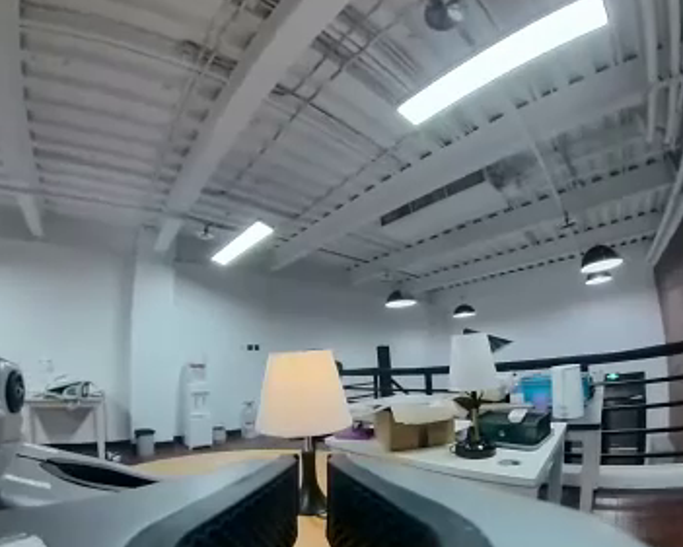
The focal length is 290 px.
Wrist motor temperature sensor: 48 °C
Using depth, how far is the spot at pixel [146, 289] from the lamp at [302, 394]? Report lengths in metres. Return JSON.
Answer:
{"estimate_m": 3.72}
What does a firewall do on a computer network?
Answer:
Blocks unwanted network traffic
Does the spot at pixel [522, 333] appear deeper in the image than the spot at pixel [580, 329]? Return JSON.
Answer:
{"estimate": true}
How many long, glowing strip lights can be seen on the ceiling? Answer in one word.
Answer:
Two
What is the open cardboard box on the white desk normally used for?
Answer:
It is normally used for storing or carrying things.
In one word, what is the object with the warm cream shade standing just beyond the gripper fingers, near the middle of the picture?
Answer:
Lamp
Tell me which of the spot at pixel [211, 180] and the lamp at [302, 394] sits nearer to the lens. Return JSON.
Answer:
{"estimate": "lamp at [302, 394]"}
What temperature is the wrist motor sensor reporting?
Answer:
The wrist motor sensor reports 48 °C.
